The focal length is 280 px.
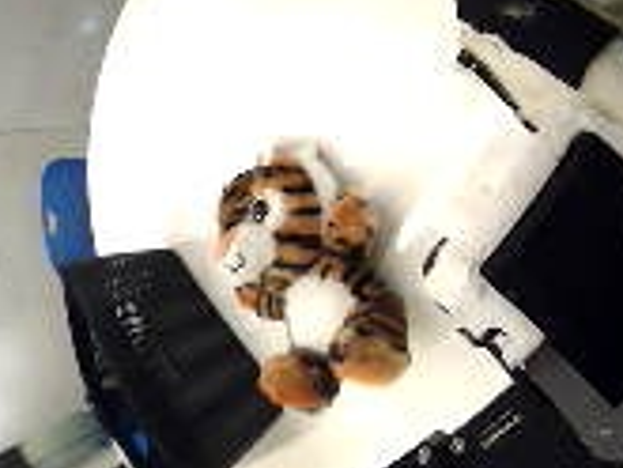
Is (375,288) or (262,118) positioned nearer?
(375,288)

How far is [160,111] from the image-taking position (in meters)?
0.34

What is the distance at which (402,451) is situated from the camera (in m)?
0.20

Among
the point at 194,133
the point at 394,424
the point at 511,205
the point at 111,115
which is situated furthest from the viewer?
the point at 111,115

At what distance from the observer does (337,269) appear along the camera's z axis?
16.2 cm

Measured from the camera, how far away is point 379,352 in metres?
0.11

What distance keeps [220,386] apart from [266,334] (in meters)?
0.07

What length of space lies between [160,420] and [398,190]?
0.25 meters

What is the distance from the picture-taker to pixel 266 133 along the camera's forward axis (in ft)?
0.78

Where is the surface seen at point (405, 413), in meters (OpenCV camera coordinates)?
(0.074, 0.142, 0.191)

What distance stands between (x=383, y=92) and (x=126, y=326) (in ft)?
0.94

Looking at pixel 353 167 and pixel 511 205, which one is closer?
pixel 511 205

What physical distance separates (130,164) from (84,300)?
26.5cm

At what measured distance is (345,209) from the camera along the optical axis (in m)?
0.16

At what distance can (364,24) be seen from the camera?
0.17 m

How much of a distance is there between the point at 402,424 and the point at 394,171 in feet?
0.65

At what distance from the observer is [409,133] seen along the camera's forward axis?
0.17m

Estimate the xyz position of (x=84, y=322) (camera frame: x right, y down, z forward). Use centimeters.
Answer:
(-34.2, 11.7, 34.8)

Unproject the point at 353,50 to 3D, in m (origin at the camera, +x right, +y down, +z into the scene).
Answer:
(0.026, -0.130, 0.184)

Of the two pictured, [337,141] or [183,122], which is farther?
[183,122]

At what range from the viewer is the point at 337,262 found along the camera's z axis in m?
0.17

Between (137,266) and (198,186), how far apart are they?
0.11m

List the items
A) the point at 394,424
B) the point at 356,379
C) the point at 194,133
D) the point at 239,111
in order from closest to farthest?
the point at 356,379 → the point at 394,424 → the point at 239,111 → the point at 194,133
